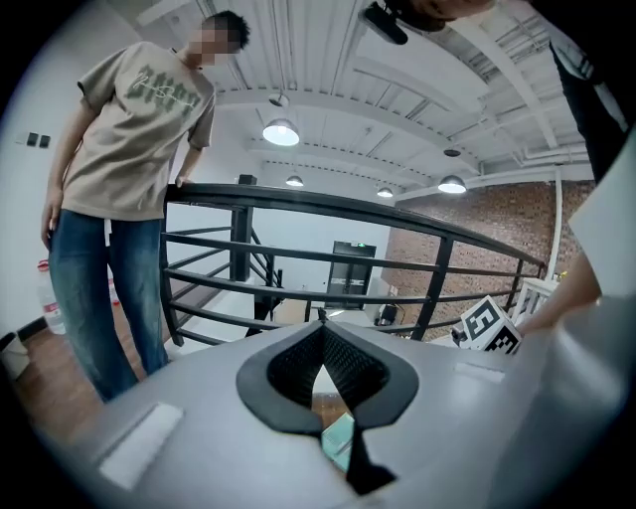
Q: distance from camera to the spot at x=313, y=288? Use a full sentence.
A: The distance between the camera and the spot at x=313, y=288 comes out to 5.84 metres.
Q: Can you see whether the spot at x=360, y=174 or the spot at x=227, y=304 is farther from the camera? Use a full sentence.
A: Seen from the camera, of the spot at x=360, y=174 and the spot at x=227, y=304 the further one is the spot at x=360, y=174.
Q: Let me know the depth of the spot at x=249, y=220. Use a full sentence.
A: Judging by eye, the spot at x=249, y=220 is 1.50 metres from the camera.
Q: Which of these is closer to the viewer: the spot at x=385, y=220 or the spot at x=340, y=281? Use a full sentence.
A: Checking the spot at x=385, y=220 against the spot at x=340, y=281, the one with less depth is the spot at x=385, y=220.
